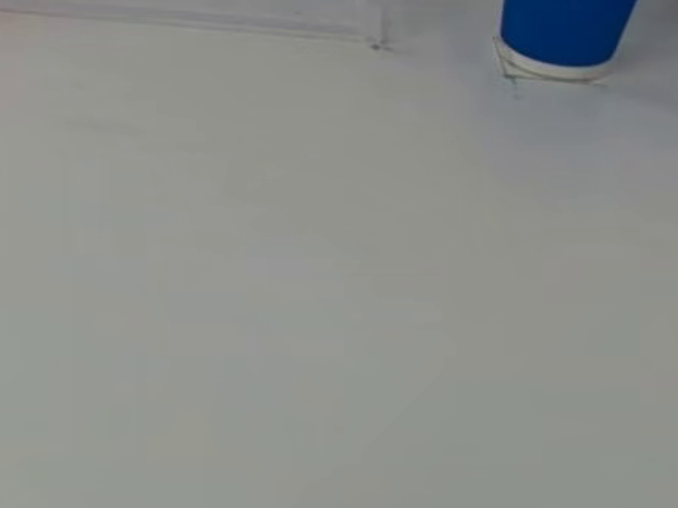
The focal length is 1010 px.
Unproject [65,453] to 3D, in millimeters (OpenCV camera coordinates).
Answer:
(-78, 57, 277)

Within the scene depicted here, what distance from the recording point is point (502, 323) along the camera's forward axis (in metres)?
0.353

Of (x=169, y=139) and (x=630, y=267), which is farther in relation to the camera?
(x=169, y=139)

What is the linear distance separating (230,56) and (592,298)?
8.90 inches

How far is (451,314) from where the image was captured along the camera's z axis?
35.5 cm

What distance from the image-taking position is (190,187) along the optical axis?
1.312 ft

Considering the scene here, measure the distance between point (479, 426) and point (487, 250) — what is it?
0.319 feet

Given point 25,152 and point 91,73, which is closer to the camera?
point 25,152

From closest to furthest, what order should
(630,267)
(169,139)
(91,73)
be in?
(630,267) → (169,139) → (91,73)

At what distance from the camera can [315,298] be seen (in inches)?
13.83

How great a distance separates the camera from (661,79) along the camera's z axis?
1.783ft

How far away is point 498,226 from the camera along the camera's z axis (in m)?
0.404

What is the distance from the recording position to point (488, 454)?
29.9 cm

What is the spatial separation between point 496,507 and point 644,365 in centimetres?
9.1

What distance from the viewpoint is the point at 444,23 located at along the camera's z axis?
56.9cm

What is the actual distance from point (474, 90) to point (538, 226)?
4.62 inches

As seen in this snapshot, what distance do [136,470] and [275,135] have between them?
0.670 feet

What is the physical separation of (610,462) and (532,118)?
0.731 feet

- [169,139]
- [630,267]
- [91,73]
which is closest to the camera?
[630,267]

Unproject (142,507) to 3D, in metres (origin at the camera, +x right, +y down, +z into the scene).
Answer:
(-0.053, 0.069, 0.265)

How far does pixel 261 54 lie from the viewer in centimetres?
50.7

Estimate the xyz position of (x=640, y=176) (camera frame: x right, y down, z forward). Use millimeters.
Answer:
(129, -33, 452)
